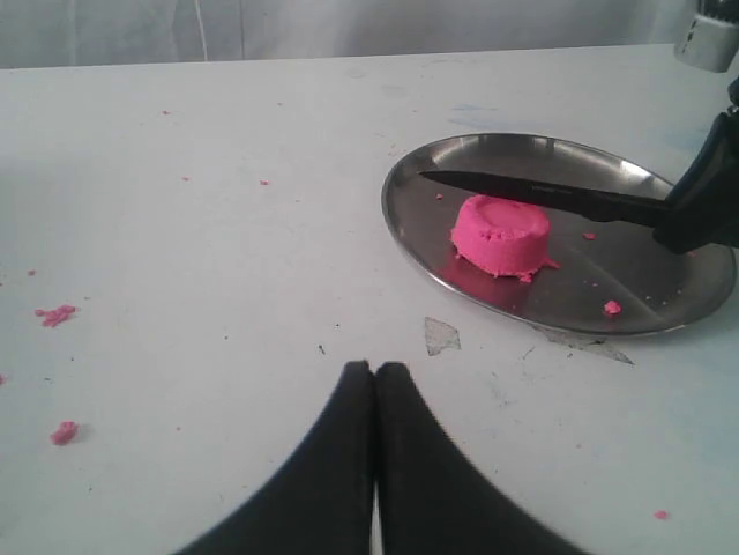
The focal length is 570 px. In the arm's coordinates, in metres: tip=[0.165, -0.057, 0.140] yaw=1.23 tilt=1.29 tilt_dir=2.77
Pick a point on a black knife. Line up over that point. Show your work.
Black knife: pixel (520, 189)
Going straight down, the gripper lands: below the picture
Error right in the picture: about 0.109 m
Error up in the picture: about 0.250 m
Picture right, in the arm's axes = (cos(yaw), sin(yaw)) = (cos(1.23), sin(1.23)) = (0.334, 0.942)
Picture up, in the arm's axes = (-sin(yaw), cos(yaw)) = (-0.942, 0.334)
Move = error right * picture right + error up * picture up = 0.109 * (0.334, 0.942) + 0.250 * (-0.942, 0.334) = (-0.199, 0.186) m
Target = tip + move = (0.165, -0.057) + (-0.199, 0.186) = (-0.034, 0.129) m
Length of the move = sqrt((-0.199)^2 + 0.186^2) = 0.272 m
Lined up to begin with (within 0.02 m)? 0.272 >= 0.02, so no
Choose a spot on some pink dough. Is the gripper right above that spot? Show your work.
Pink dough: pixel (502, 235)
Going straight down, the gripper lands: below the picture
Error right in the picture: about 0.100 m
Error up in the picture: about 0.232 m
Picture right, in the arm's axes = (cos(yaw), sin(yaw)) = (cos(1.23), sin(1.23)) = (0.334, 0.942)
Picture up, in the arm's axes = (-sin(yaw), cos(yaw)) = (-0.942, 0.334)
Move = error right * picture right + error up * picture up = 0.100 * (0.334, 0.942) + 0.232 * (-0.942, 0.334) = (-0.185, 0.172) m
Target = tip + move = (0.165, -0.057) + (-0.185, 0.172) = (-0.020, 0.115) m
Length of the move = sqrt((-0.185)^2 + 0.172^2) = 0.253 m
Lined up (within 0.02 m)? 0.253 >= 0.02, so no
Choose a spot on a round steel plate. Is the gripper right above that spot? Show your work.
Round steel plate: pixel (670, 290)
Going straight down, the gripper lands: below the picture
Error right in the picture: about 0.216 m
Error up in the picture: about 0.216 m
Picture right, in the arm's axes = (cos(yaw), sin(yaw)) = (cos(1.23), sin(1.23)) = (0.334, 0.942)
Picture up, in the arm's axes = (-sin(yaw), cos(yaw)) = (-0.942, 0.334)
Move = error right * picture right + error up * picture up = 0.216 * (0.334, 0.942) + 0.216 * (-0.942, 0.334) = (-0.131, 0.276) m
Target = tip + move = (0.165, -0.057) + (-0.131, 0.276) = (0.034, 0.219) m
Length of the move = sqrt((-0.131)^2 + 0.276^2) = 0.306 m
Lined up (within 0.02 m)? 0.306 >= 0.02, so no
